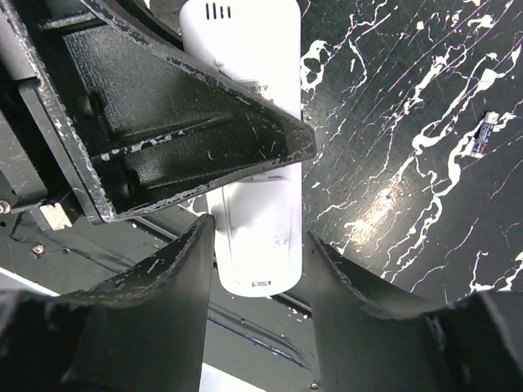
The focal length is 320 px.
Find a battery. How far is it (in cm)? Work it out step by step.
Position in the image: (491, 116)
Edge pixels: (476, 157), (493, 112)
Apparent size = √((493 − 476)² + (157 − 112)²) = 48 px
True size ≈ 4.2 cm
Depth = focal length × true size ÷ apparent size = 320 × 4.2 ÷ 48 = 28.0 cm
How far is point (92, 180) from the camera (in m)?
0.10
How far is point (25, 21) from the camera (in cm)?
8.3
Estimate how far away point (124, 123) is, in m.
0.11
